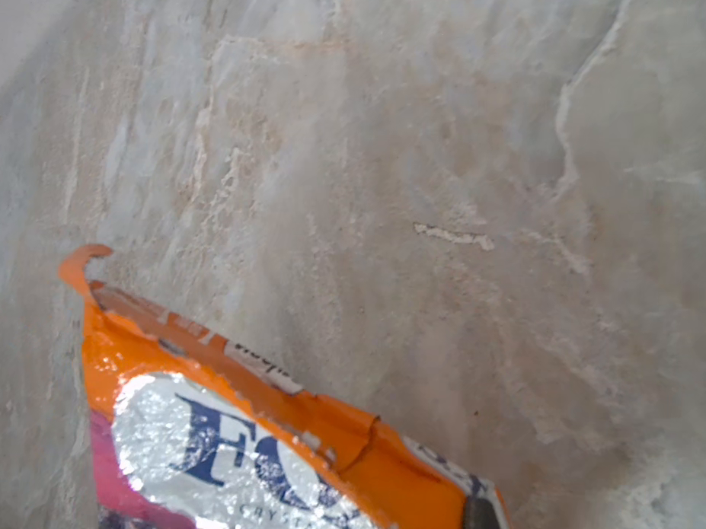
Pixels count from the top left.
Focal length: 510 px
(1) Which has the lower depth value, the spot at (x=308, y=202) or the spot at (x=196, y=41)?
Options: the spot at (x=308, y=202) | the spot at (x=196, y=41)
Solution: the spot at (x=308, y=202)
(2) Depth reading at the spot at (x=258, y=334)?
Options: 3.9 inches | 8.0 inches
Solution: 8.0 inches
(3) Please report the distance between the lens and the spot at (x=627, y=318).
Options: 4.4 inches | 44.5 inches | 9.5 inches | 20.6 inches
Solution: 4.4 inches
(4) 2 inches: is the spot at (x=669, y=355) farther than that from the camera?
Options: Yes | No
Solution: Yes
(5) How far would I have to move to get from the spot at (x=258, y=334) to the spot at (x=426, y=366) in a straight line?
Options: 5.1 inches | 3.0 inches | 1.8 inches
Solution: 3.0 inches
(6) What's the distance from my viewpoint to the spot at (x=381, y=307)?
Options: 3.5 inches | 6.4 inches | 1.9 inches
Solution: 6.4 inches
